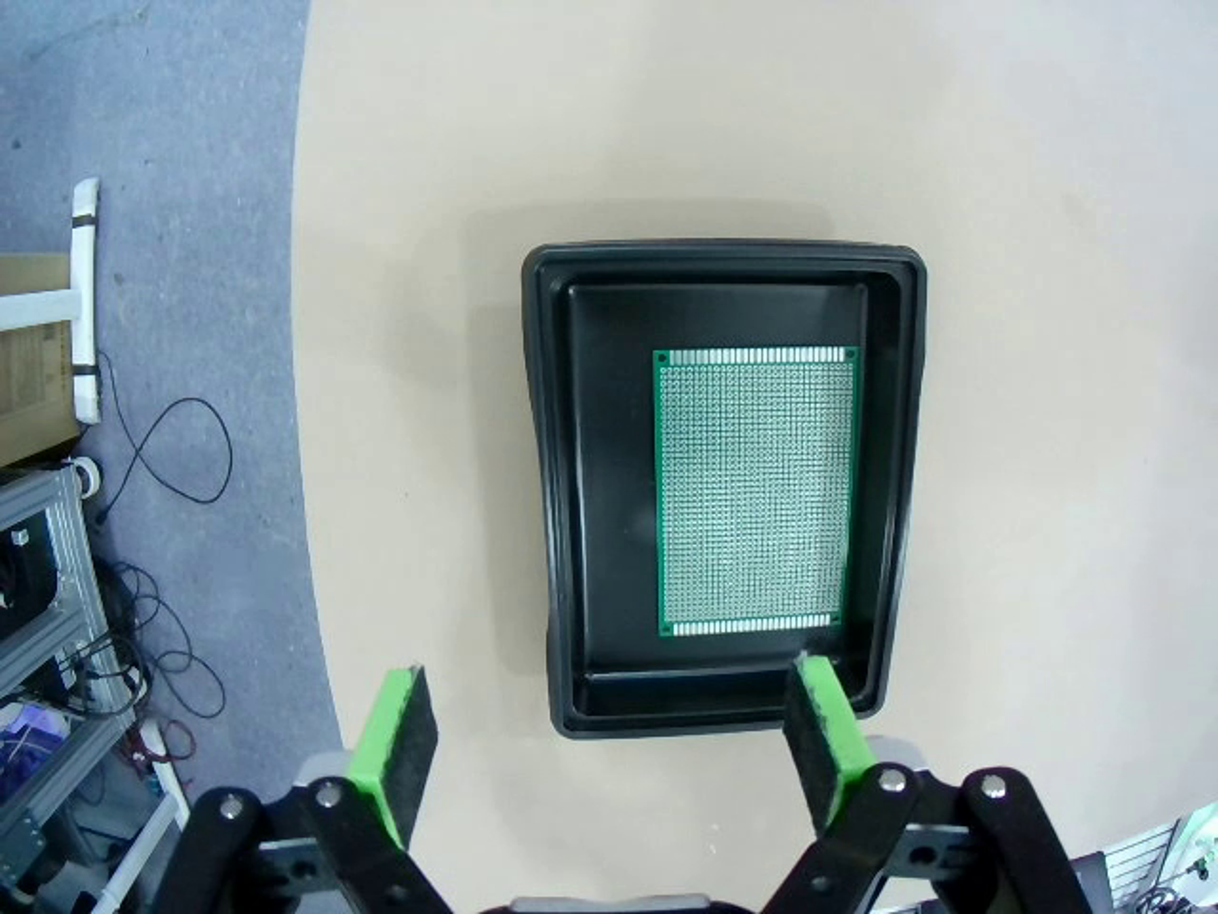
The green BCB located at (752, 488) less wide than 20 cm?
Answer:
Yes
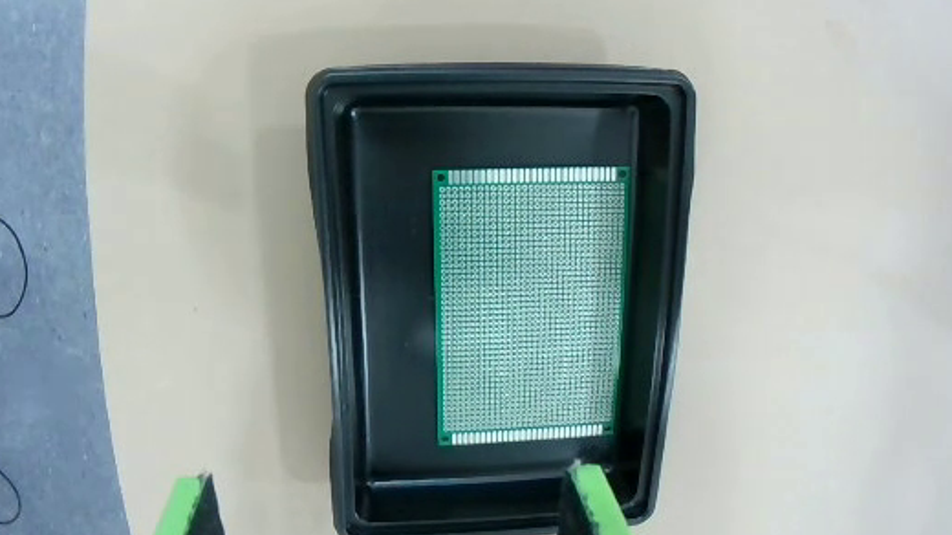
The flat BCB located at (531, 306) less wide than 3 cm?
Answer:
No
